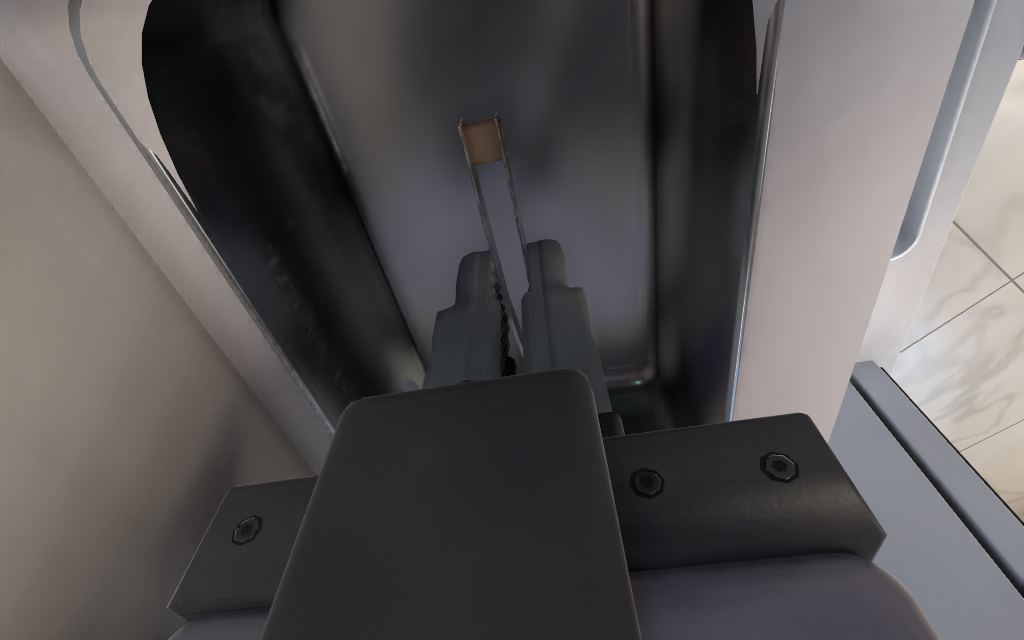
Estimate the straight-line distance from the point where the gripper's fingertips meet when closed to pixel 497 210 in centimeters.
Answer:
4.9

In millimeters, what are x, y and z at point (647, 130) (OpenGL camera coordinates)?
(50, 70, -174)

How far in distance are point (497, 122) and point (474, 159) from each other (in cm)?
1.3

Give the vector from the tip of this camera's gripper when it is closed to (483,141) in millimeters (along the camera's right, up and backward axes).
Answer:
(-9, 35, 31)

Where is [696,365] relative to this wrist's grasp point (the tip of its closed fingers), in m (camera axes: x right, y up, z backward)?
(0.064, -0.029, -0.011)

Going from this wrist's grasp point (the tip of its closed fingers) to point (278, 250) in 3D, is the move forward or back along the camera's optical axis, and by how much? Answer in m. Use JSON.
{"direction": "back", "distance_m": 0.024}

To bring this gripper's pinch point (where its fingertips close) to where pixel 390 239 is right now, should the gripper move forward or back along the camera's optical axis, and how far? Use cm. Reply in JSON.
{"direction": "forward", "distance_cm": 4.4}

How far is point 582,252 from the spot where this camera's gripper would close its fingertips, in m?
0.059

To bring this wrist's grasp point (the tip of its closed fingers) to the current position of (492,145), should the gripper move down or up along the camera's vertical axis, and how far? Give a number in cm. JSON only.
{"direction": "up", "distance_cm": 3.4}

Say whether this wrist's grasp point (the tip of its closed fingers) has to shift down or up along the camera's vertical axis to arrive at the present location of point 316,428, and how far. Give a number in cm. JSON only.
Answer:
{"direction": "down", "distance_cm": 4.7}

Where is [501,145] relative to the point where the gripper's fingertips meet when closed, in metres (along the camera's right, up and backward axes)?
(-0.004, 0.033, 0.033)

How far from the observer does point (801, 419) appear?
0.069 meters

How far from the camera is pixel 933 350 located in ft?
4.299

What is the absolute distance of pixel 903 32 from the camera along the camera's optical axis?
3.26 inches

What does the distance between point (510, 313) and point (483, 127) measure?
0.197 ft

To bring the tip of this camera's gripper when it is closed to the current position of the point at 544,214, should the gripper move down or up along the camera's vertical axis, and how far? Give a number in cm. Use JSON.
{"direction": "up", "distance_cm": 3.1}

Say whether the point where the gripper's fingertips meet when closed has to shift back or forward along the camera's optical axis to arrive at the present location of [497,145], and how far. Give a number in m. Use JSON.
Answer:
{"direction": "back", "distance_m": 0.031}

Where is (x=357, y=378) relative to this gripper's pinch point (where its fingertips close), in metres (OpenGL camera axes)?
(-0.057, -0.034, -0.012)

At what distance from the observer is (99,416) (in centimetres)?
9.1
